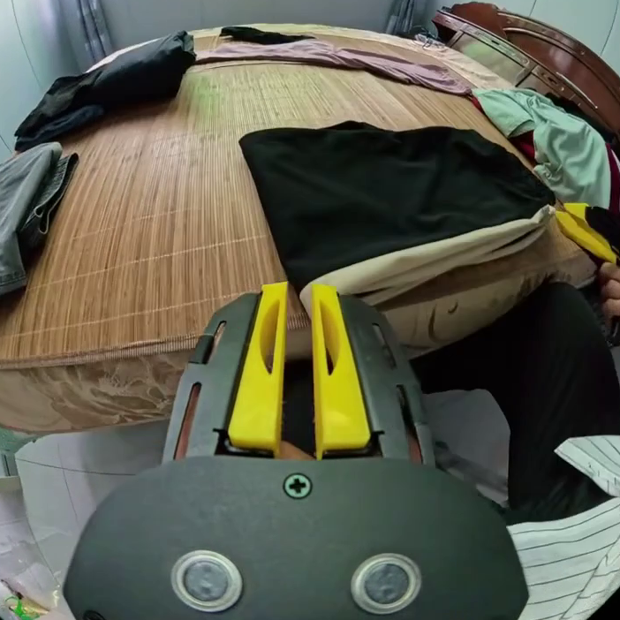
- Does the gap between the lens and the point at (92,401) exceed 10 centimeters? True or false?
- True
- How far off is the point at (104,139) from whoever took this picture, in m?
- 0.310 meters, roughly.
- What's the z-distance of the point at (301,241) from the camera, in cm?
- Its depth is about 25.1 centimeters.
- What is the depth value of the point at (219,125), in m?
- Around 0.337 meters.
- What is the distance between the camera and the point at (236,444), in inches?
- Roughly 2.5 inches.
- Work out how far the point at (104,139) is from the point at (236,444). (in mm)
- My estimate is 587 millimeters.
